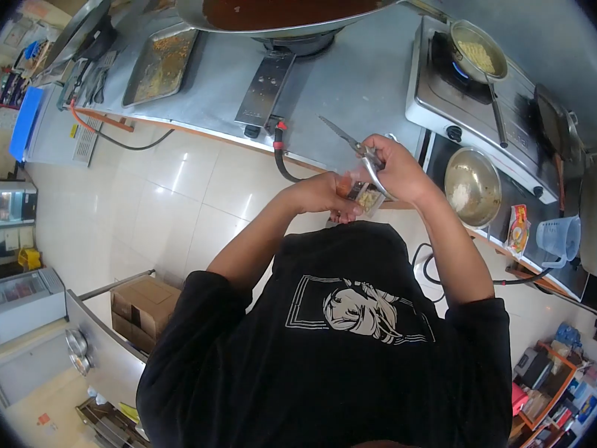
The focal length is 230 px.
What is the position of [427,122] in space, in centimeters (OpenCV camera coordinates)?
(33.8, -26.4, 49.3)

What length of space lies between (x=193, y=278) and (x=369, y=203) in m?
0.326

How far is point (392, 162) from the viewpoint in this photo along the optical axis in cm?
32.0

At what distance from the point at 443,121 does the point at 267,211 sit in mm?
498

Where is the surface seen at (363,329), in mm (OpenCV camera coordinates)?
(65, 105, 206)

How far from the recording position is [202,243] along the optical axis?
4.901 ft

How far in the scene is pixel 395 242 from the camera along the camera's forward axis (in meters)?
0.523

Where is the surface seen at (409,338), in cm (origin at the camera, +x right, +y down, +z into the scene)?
(11.5, 11.9, 19.8)

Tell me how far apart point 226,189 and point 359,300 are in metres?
1.341

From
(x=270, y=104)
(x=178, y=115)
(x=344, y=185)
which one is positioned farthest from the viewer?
(x=178, y=115)

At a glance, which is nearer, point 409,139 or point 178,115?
point 409,139

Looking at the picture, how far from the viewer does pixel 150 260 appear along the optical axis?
5.058 ft

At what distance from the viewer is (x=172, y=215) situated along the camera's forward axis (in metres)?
1.496

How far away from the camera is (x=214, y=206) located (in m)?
1.462

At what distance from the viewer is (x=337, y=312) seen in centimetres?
22.4

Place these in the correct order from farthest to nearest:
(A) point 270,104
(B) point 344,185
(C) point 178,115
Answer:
(C) point 178,115 > (A) point 270,104 > (B) point 344,185

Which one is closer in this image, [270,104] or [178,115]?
[270,104]

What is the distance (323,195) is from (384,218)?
104.2cm

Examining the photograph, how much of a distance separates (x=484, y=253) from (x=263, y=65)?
1009 millimetres

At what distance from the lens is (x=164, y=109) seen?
1.966 feet

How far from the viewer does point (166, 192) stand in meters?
1.487

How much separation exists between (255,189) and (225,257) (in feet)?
3.598
